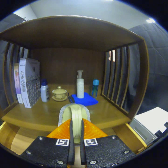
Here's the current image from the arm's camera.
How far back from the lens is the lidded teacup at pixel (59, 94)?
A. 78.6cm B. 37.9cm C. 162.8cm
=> B.
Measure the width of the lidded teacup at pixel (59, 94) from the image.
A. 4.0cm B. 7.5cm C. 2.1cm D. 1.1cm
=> B.
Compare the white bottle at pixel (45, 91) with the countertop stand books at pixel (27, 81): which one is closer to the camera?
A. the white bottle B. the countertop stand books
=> B.
